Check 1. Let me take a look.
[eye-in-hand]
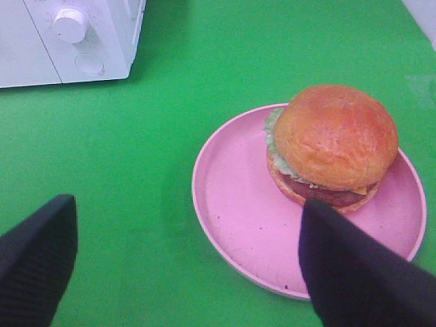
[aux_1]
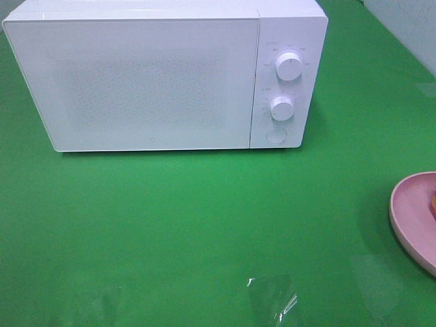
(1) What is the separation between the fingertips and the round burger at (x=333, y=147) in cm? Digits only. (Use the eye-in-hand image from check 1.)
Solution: 22.4
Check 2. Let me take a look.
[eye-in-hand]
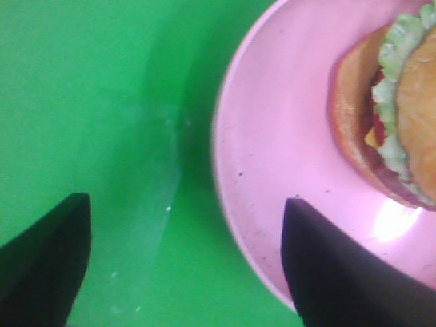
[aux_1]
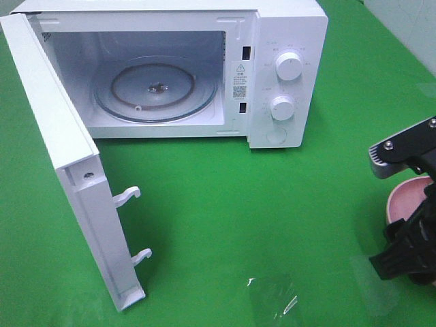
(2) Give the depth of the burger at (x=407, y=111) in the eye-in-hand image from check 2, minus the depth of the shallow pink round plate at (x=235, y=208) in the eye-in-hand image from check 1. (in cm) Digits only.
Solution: -19.7
